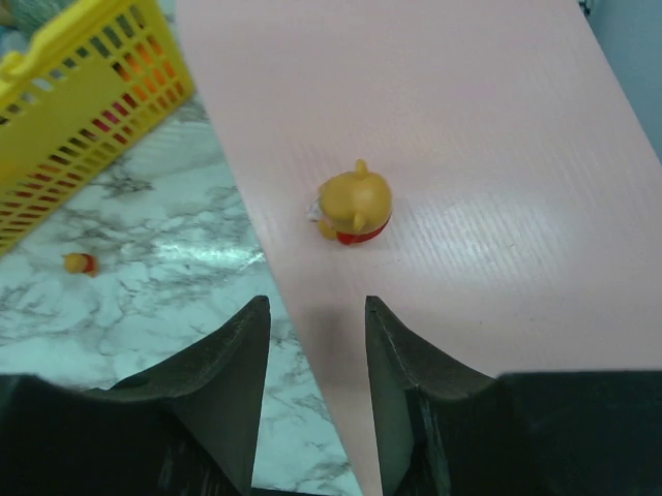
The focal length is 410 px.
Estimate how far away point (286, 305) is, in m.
0.185
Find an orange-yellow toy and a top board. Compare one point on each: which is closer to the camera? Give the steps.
Orange-yellow toy: at (354, 205), depth: about 14.1 cm
Top board: at (465, 135), depth: about 18.3 cm
Depths: 14.1 < 18.3
Closer to the camera: orange-yellow toy
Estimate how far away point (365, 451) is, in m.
0.177
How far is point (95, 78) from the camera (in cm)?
40.4
